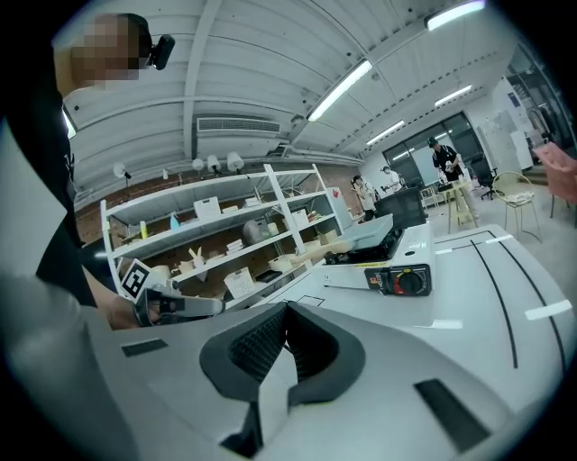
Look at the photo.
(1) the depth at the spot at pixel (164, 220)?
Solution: 1.46 m
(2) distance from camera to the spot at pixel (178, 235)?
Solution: 1.17 m
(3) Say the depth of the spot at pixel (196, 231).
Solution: 1.37 m
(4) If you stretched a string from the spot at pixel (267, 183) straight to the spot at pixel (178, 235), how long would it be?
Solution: 1.39 m
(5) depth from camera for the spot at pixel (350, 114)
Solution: 2.22 m
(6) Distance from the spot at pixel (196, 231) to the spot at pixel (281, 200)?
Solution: 1.09 m
